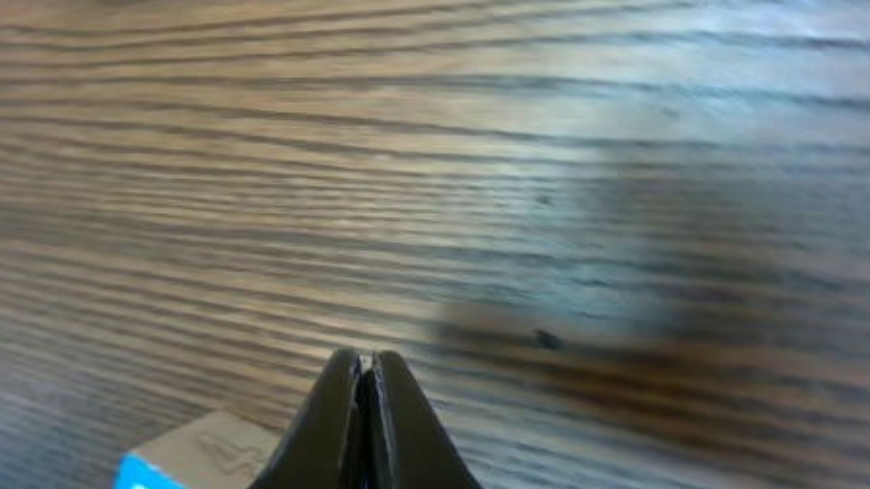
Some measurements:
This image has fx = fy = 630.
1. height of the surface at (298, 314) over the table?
0.0 in
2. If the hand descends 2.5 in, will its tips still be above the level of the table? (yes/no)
no
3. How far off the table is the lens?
4.9 in
